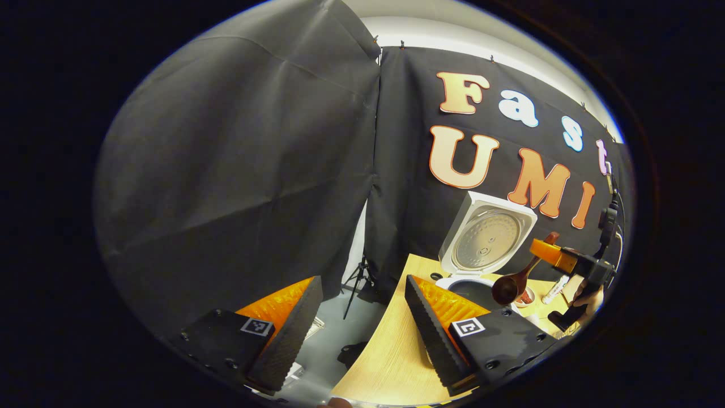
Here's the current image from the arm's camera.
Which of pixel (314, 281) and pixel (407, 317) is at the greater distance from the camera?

Pixel (407, 317).

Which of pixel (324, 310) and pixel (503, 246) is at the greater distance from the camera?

Pixel (324, 310).

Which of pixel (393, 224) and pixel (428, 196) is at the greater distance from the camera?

Pixel (393, 224).

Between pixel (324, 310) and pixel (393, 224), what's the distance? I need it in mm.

958 mm.

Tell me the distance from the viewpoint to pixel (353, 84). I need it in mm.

576 mm.

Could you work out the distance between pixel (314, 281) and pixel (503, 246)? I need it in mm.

484 mm.

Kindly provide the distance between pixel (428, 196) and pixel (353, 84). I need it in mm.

705 mm.

